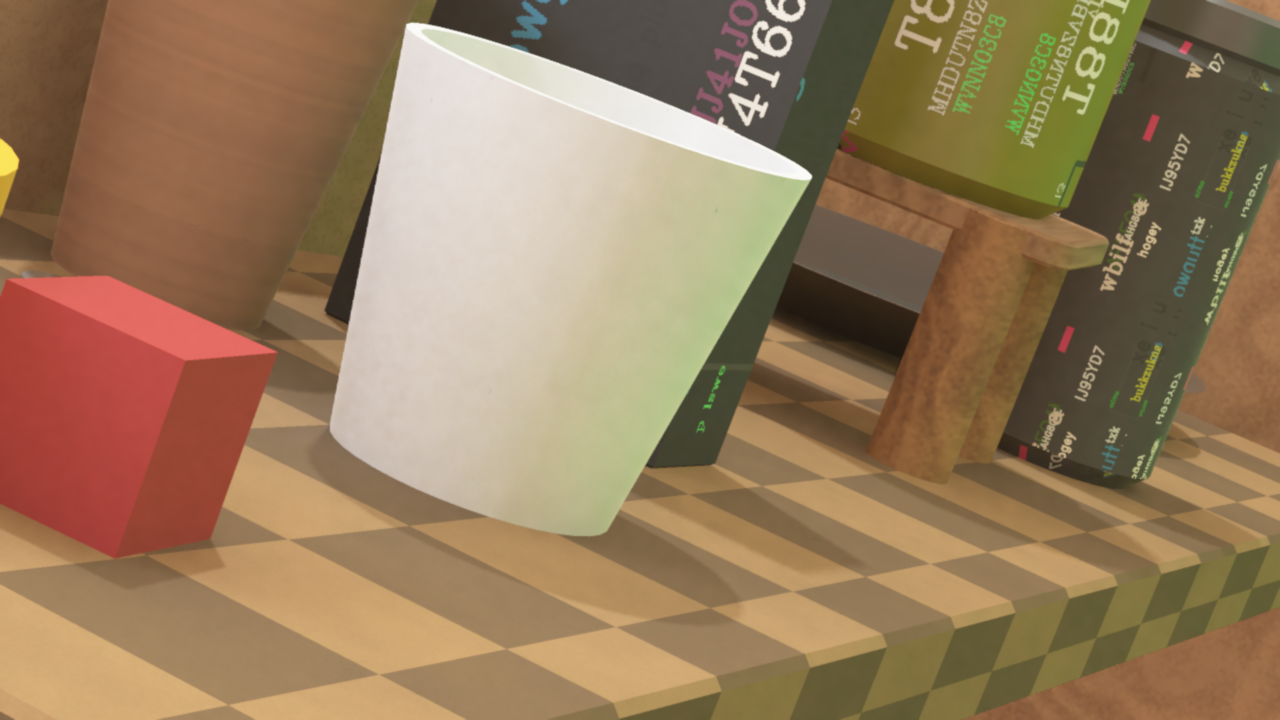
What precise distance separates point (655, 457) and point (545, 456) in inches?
4.32

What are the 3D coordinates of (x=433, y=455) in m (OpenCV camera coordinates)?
(-0.040, 0.019, 0.623)

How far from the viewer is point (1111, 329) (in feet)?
3.083

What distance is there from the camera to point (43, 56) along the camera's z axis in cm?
73.9

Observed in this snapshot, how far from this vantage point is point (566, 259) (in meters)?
0.608

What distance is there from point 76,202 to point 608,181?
0.155 meters

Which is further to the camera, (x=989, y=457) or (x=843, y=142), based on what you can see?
(x=989, y=457)

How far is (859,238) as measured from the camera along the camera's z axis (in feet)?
4.054

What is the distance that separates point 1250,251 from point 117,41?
0.647m

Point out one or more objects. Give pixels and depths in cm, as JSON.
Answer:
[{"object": "jar", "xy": [1163, 236], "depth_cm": 93.5}]

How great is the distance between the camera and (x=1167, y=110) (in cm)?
93.0

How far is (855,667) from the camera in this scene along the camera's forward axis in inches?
25.15

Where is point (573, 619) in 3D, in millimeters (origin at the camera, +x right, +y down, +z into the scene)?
(-12, 46, 572)

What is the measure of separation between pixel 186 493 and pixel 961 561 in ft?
0.943

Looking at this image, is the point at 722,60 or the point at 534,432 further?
the point at 722,60

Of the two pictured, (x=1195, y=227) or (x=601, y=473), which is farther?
(x=1195, y=227)

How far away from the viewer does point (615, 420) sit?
0.626 meters

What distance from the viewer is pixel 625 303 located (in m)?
0.614
